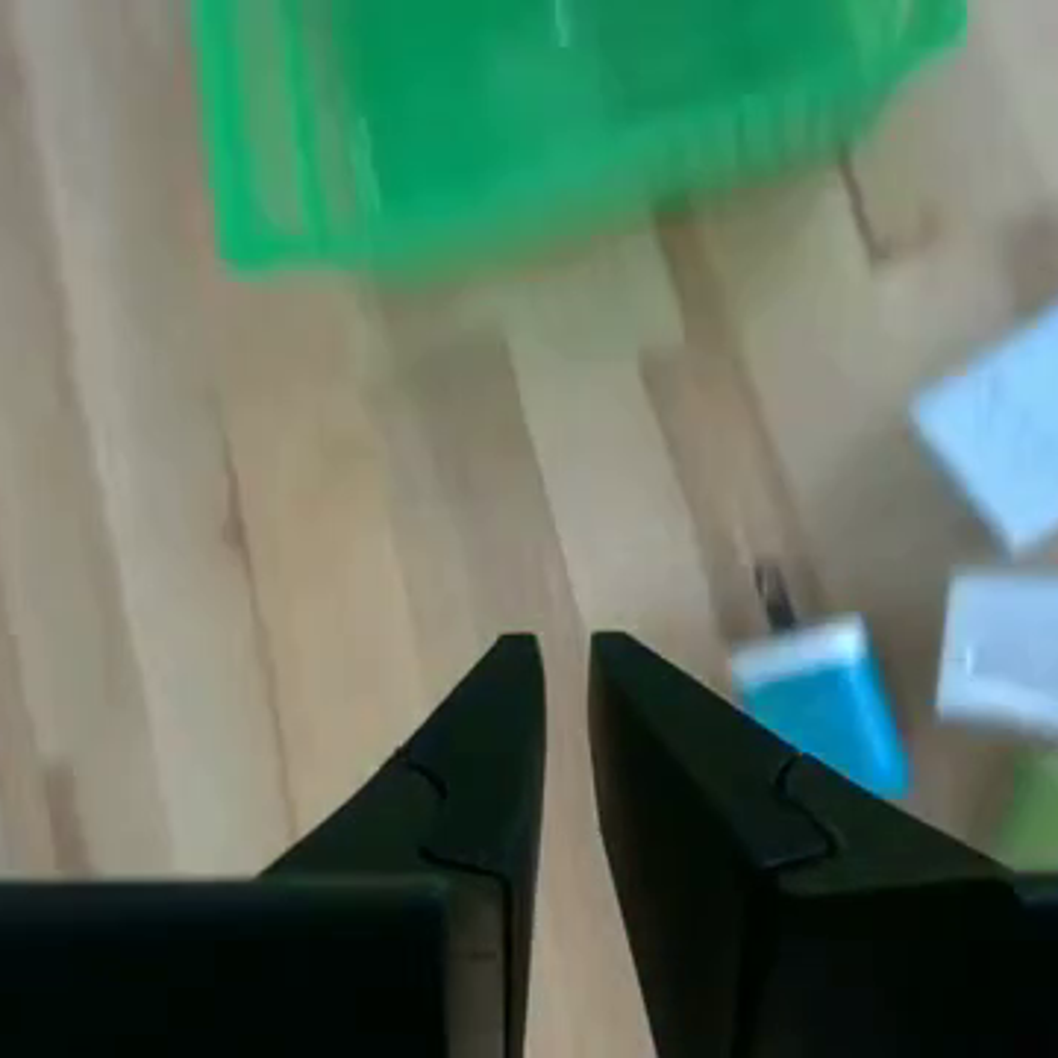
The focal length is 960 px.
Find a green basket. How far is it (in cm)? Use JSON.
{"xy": [442, 130], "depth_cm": 25.4}
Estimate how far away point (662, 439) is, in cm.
22.9
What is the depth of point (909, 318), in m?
0.211
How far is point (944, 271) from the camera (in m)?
0.209
